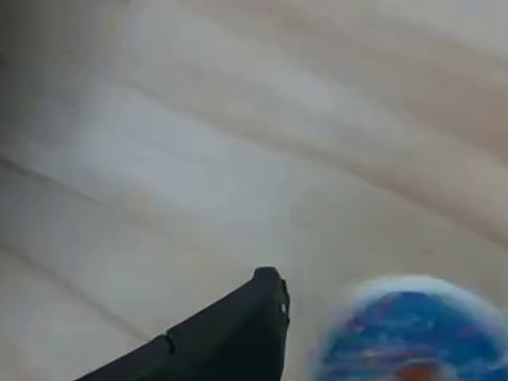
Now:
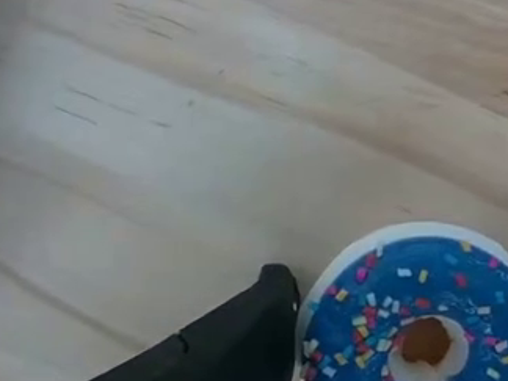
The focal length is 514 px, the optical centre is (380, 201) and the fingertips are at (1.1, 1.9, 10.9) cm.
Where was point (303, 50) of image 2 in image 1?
[333, 105]
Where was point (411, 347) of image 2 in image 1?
out of view
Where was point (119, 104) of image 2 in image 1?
[173, 145]
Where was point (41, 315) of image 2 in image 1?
[93, 326]
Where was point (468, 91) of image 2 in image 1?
[479, 145]
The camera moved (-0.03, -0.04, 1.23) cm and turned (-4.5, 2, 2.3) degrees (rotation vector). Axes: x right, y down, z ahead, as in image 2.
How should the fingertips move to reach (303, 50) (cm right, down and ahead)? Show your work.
Same point in image 1: (333, 105)
Lens distortion: small, but the shift is too small to rely on once the turn is undone
Estimated depth ≈ 9.8 cm
Right of the camera = (x − centre x) × depth ÷ focal length = (303 − 380) × 9.8 ÷ 514 = -1.5 cm
Down from the camera = (y − centre y) × depth ÷ focal length = (50 − 201) × 9.8 ÷ 514 = -2.9 cm
Offset = (right, down, depth) − fingertips = (-1.5, -2.9, 9.8) − (1.1, 1.9, 10.9) = (-2.6, -4.8, -1.1) cm
Would the fingertips close on that exact spot? no
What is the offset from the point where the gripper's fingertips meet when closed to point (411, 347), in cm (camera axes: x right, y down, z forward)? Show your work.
Same point in image 1: out of view, so can't triangulate
Estimated depth ≈ 9.5 cm
Right of the camera = (x − centre x) × depth ÷ focal length = (411 − 380) × 9.5 ÷ 514 = 0.6 cm
Down from the camera = (y − centre y) × depth ÷ focal length = (347 − 201) × 9.5 ÷ 514 = 2.7 cm
Offset = (right, down, depth) − fingertips = (0.6, 2.7, 9.5) − (1.1, 1.9, 10.9) = (-0.5, 0.8, -1.4) cm
Would the fingertips close on that exact spot? yes
